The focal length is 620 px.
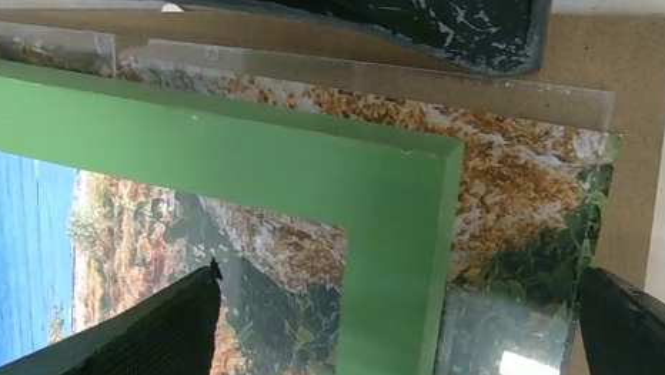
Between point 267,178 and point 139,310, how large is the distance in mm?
40

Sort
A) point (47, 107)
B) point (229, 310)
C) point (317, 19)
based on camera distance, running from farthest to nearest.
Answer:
point (229, 310), point (47, 107), point (317, 19)

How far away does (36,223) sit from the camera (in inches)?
8.18

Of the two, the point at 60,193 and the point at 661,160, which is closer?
the point at 661,160

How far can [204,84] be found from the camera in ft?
0.567

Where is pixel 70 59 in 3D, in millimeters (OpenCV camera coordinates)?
(-74, -37, 186)

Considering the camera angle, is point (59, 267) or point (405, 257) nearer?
point (405, 257)

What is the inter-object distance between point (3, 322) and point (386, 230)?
6.31 inches

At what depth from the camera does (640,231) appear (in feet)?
0.455

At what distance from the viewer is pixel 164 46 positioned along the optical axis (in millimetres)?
175

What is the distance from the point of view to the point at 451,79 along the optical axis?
14.7 cm

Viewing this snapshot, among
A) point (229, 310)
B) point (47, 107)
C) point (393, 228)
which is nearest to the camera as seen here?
point (393, 228)

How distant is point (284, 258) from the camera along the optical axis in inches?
6.95

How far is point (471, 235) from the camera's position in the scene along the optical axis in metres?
0.153

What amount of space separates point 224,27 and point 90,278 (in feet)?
0.310

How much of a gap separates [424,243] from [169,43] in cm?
9.3

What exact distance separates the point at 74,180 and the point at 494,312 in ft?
0.431

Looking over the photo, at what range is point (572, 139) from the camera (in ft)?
0.455

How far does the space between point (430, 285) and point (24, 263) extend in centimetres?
14.7

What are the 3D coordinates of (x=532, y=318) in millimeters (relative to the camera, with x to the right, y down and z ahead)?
(51, 34, 153)

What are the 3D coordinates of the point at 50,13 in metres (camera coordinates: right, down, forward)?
(-0.081, -0.050, 0.188)

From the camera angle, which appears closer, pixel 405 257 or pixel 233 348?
pixel 405 257

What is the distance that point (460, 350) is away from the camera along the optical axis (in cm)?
16.3
